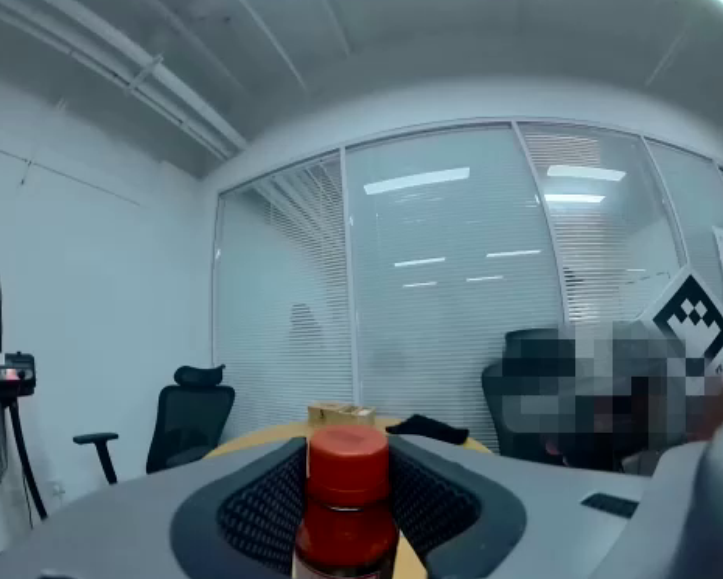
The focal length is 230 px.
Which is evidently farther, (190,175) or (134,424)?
(190,175)

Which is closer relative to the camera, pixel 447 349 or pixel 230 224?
pixel 447 349

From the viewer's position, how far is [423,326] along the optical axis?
3.703 ft

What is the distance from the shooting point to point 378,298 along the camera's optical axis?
3.991 feet

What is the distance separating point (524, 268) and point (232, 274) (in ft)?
5.778

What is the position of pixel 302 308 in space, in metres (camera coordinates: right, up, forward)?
(-0.338, -0.108, 1.309)

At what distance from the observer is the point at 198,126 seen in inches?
53.09

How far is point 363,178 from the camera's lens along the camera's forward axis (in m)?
1.386

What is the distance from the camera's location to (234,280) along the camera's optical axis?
4.894ft

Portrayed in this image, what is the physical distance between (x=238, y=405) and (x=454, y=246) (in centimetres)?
160.3

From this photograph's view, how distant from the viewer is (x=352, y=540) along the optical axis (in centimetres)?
6.0

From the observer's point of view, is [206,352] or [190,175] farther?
[190,175]

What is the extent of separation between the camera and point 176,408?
96.0 centimetres

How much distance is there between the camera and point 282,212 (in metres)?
1.497

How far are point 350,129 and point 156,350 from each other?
1.913 m

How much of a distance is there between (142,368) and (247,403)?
0.702 m

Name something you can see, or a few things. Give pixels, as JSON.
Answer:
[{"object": "small bottle", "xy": [349, 550]}]

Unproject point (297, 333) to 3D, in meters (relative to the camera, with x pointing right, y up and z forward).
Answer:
(-0.363, -0.250, 1.283)
